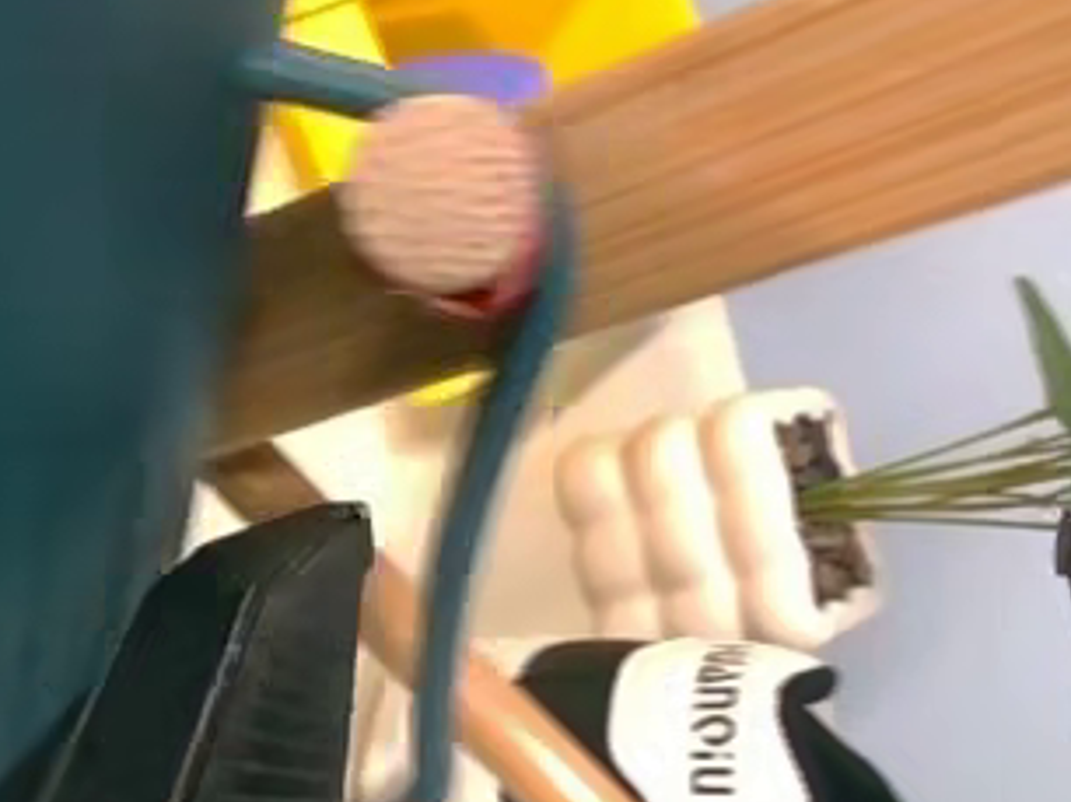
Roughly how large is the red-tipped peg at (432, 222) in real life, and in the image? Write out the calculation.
Real size ≈ 1.7 cm
Edges: (409, 293), (474, 97)
Size in the image = √((474 - 409)² + (293 - 97)²) = 206 px
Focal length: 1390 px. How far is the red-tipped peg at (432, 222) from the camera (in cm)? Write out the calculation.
Distance from the camera = focal length × real size / size in the image = 1390 × 1.7 / 206 = 11.5 cm
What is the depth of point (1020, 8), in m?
0.107
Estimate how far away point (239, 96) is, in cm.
10.4
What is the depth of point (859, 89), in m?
0.113
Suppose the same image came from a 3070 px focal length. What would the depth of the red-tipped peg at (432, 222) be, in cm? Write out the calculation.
Distance from the camera = focal length × real size / size in the image = 3070 × 1.7 / 206 = 25.3 cm
